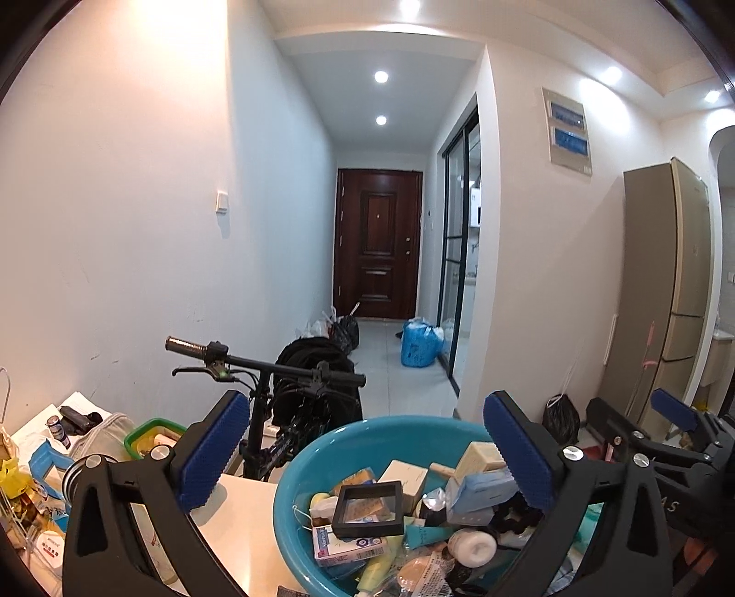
Q: Which of the round teal plastic basin @ [294, 501] and the surface at [322, 267] is at the front, depth-wise?
A: the round teal plastic basin @ [294, 501]
Q: Please tell me the depth of the surface at [406, 138] as seen from the camera.
A: 2.98 m
Q: For the black square frame box @ [370, 509] and the white tabletop @ [248, 519], which is farther from the camera?
A: the white tabletop
